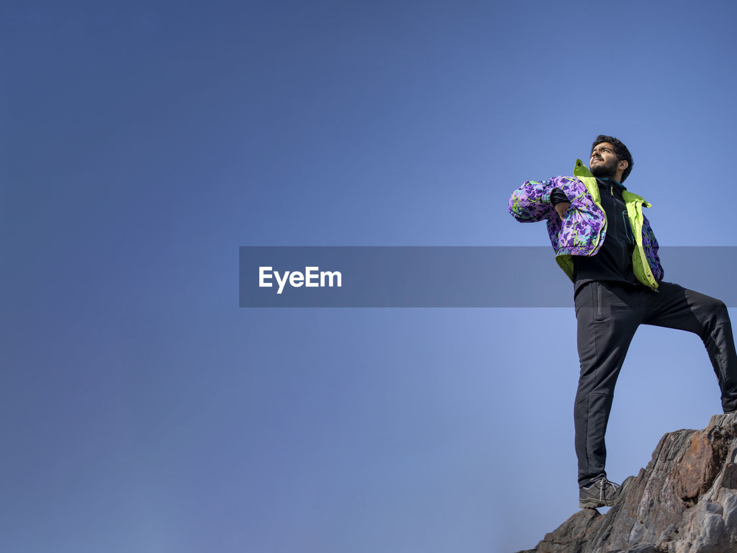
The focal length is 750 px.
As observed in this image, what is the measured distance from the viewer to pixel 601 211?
6790 mm

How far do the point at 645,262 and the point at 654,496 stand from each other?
2094 millimetres

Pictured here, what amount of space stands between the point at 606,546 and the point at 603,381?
4.57 ft

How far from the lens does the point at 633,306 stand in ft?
22.2

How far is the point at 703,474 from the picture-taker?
5.84 metres

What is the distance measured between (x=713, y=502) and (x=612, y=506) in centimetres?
82

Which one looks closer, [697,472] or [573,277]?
[697,472]

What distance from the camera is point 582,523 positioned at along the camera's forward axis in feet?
20.8

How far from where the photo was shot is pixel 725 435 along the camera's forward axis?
613 cm

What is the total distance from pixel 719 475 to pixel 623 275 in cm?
189

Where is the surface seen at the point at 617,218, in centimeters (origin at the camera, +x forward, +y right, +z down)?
(706, 233, -55)

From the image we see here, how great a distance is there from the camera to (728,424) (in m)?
6.33

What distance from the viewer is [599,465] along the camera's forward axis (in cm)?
638

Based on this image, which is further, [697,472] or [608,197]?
[608,197]

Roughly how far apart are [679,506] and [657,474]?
0.37m

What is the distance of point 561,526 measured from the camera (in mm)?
6485

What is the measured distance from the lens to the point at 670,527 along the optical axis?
18.3 feet

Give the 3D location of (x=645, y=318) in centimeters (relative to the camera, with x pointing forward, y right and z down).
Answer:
(690, 253, 38)

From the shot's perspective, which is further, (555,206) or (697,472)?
(555,206)

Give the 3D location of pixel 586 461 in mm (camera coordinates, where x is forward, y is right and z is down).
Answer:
(6415, 1851, 1570)

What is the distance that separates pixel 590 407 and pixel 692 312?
139 cm
